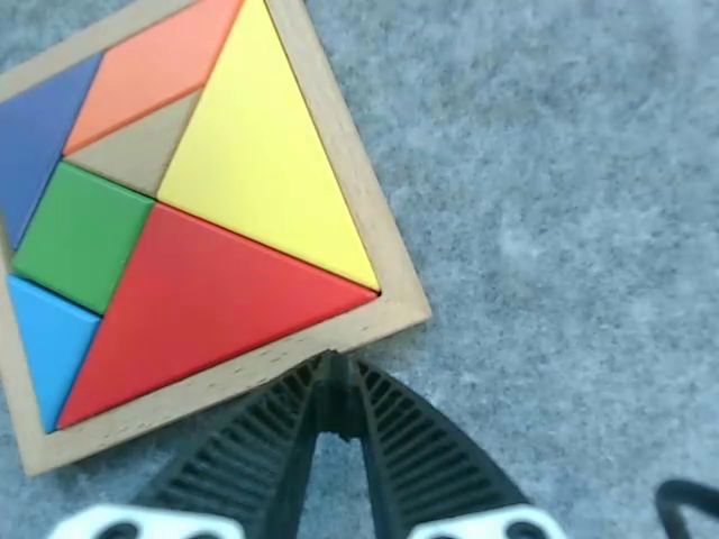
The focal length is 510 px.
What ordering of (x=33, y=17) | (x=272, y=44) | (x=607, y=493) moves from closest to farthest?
(x=607, y=493), (x=272, y=44), (x=33, y=17)

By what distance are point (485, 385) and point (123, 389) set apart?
0.098 meters

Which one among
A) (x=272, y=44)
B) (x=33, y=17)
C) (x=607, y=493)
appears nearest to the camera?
(x=607, y=493)

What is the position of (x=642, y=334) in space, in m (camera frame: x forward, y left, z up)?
(0.126, -0.067, -0.016)

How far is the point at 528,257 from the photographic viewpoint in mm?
133

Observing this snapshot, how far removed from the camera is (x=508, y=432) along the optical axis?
0.128 m

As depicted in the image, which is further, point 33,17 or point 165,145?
point 33,17

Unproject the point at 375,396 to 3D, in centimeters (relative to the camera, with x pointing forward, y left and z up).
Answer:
(10.7, -0.1, -2.7)

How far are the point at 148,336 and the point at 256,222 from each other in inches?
1.70

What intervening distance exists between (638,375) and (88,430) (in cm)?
14.6

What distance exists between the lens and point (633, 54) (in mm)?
135

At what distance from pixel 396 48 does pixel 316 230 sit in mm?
58

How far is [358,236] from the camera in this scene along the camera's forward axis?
134 millimetres

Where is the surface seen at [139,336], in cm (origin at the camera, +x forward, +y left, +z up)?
(14.0, 6.4, -1.8)

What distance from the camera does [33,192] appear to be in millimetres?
150

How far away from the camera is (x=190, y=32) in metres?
0.146

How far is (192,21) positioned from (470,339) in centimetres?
12.0

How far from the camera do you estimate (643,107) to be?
13.3 centimetres

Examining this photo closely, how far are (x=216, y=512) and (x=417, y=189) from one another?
9.4 centimetres

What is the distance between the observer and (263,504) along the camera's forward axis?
79 mm

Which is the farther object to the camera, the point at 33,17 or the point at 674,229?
the point at 33,17

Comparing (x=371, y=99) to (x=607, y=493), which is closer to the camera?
(x=607, y=493)

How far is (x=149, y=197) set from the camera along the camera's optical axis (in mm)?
144
